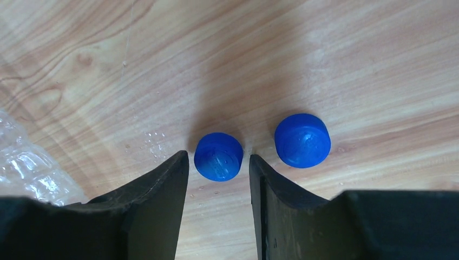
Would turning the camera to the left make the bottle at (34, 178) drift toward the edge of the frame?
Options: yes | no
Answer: no
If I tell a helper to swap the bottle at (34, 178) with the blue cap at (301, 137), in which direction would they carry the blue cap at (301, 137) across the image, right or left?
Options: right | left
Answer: left
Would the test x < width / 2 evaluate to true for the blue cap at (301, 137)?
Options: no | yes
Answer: no
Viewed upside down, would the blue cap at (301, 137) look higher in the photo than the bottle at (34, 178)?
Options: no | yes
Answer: no
